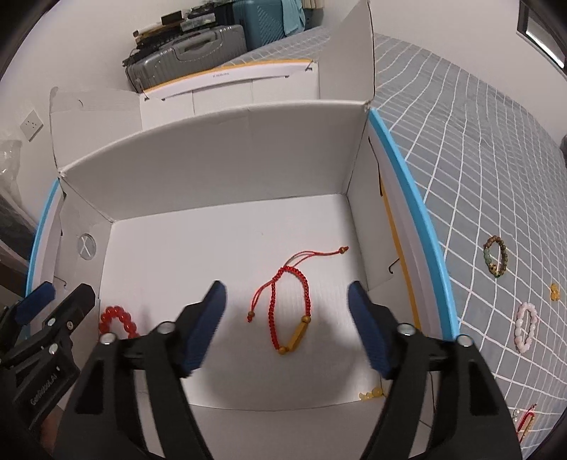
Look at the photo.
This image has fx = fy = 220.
Identify the one closer to the camera: the spot at x=352, y=190 or the spot at x=323, y=117.
A: the spot at x=323, y=117
B: the spot at x=352, y=190

A

Give me the depth of the spot at x=206, y=91.
A: 309 millimeters
B: 570 millimeters

A

Depth reading at the spot at x=183, y=145?
A: 1249 millimeters
B: 628 millimeters
C: 316 millimeters
D: 159 millimeters

D

Estimate the camera's range to the spot at x=146, y=268.
A: 211 millimeters
B: 73 millimeters
C: 359 millimeters
D: 124 millimeters

A

the depth at the spot at x=331, y=88?
A: 481 millimeters
B: 928 millimeters
C: 249 millimeters

C

